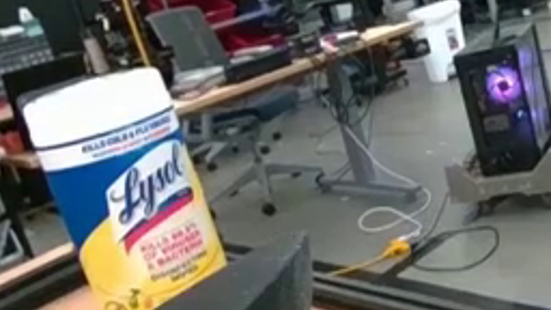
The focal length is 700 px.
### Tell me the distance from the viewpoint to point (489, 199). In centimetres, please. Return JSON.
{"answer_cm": 264.4}

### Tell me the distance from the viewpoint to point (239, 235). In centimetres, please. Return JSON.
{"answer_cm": 325.2}

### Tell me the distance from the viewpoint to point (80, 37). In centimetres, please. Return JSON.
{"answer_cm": 482.7}

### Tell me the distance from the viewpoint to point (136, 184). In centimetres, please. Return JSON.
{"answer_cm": 54.4}

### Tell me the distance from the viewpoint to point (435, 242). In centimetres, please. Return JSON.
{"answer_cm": 250.0}

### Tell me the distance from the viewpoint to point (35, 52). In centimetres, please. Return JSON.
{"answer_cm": 424.2}

